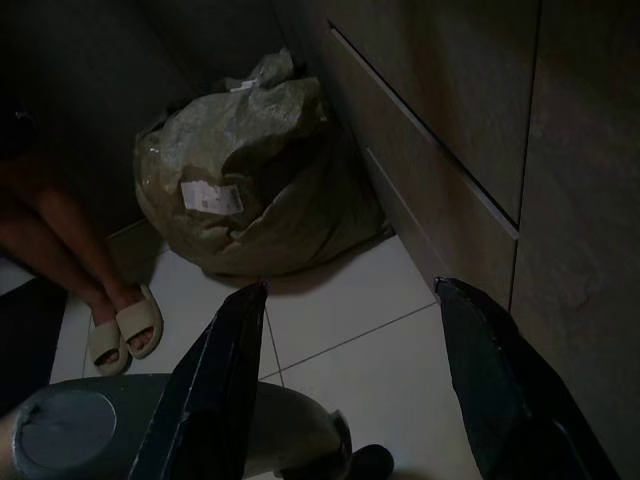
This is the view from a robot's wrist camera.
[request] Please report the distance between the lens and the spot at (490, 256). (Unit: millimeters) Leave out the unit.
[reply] 379
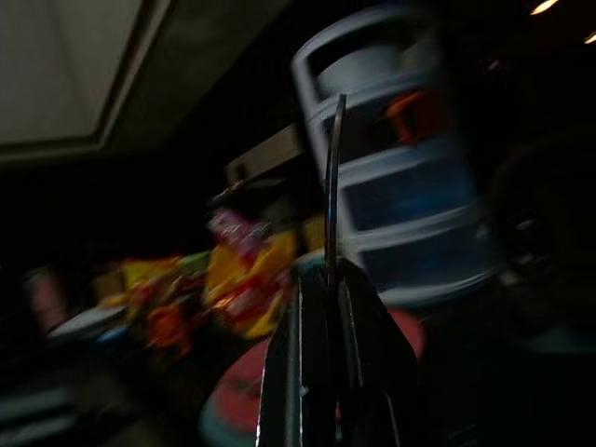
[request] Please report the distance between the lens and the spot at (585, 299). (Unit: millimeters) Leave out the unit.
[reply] 301
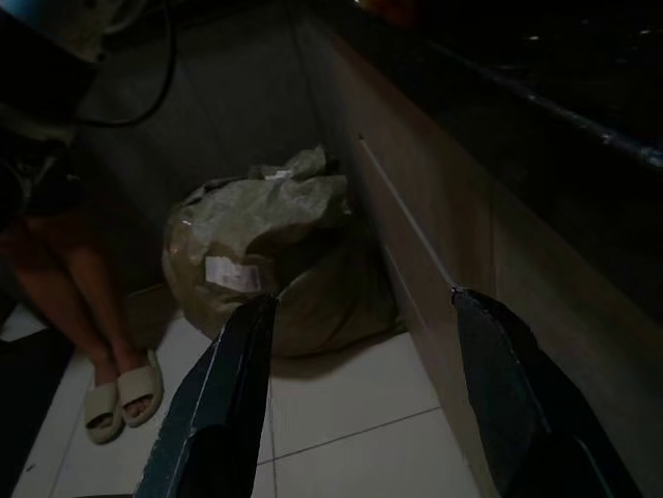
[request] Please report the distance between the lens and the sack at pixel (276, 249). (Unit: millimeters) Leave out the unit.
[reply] 891
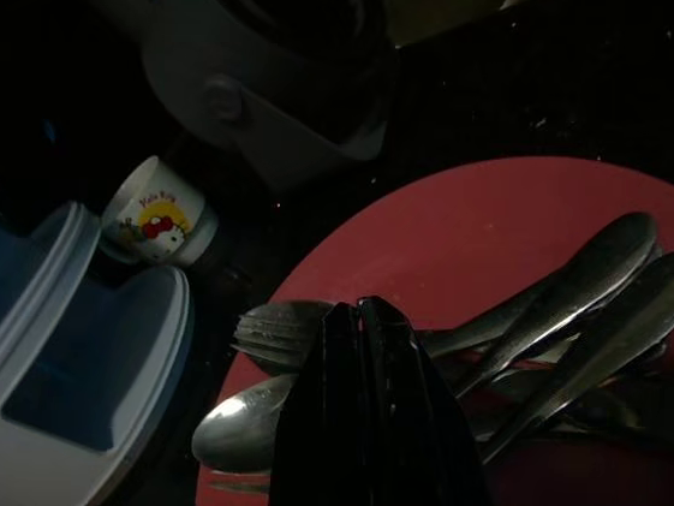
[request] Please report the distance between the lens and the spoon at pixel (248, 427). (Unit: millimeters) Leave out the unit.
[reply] 138
